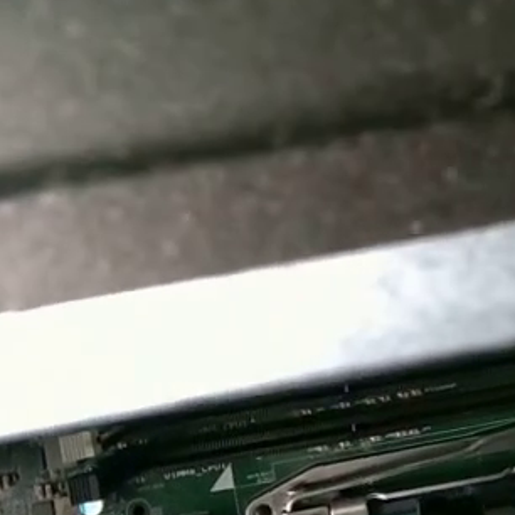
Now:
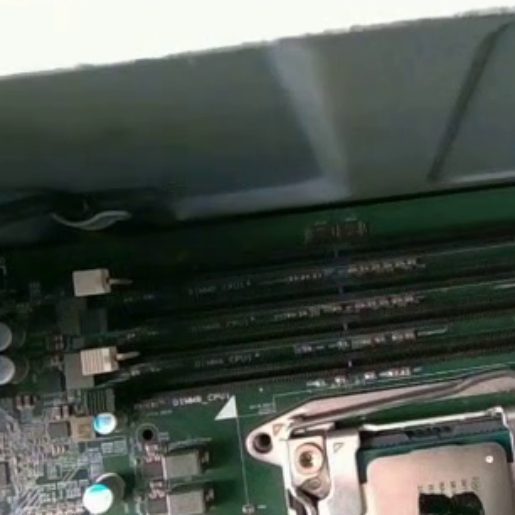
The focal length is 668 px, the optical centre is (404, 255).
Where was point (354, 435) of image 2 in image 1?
[361, 504]
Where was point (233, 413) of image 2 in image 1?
[229, 483]
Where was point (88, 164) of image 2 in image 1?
hidden
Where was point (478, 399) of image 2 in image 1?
[493, 458]
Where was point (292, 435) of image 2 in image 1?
[294, 506]
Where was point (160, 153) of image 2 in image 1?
hidden
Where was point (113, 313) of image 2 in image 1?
hidden
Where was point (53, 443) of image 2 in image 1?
out of view
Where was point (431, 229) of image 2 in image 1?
hidden
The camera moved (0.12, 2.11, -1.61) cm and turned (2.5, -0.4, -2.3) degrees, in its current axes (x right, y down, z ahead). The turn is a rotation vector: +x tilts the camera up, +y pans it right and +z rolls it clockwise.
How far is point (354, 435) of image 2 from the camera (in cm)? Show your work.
Same point in image 1: (361, 504)
Lens distortion: small
Corrected for the turn = (361, 504) rotated by (-2.5, 0.4, 2.3) degrees = (354, 536)
Disparity in y = 536 - 435 = 101 px
Pixels from centre = 536 - 255 = 281 px
Depth = (focal length × move down - pixels from centre × move ahead) / disparity = (668 × 2.11 - 281 × (-1.61)) / 101 = (1409.48 - (-452.41)) / 101 = 1861.89 / 101 = 18.4 cm
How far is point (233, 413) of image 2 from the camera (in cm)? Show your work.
Same point in image 1: (229, 483)
Lens distortion: small
Corrected for the turn = (229, 483) rotated by (-2.5, 0.4, 2.3) degrees = (222, 508)
Disparity in y = 508 - 413 = 95 px
Pixels from centre = 508 - 255 = 253 px
Depth = (focal length × move down - pixels from centre × move ahead) / disparity = (668 × 2.11 - 253 × (-1.61)) / 95 = (1409.48 - (-407.33)) / 95 = 1816.81 / 95 = 19.1 cm
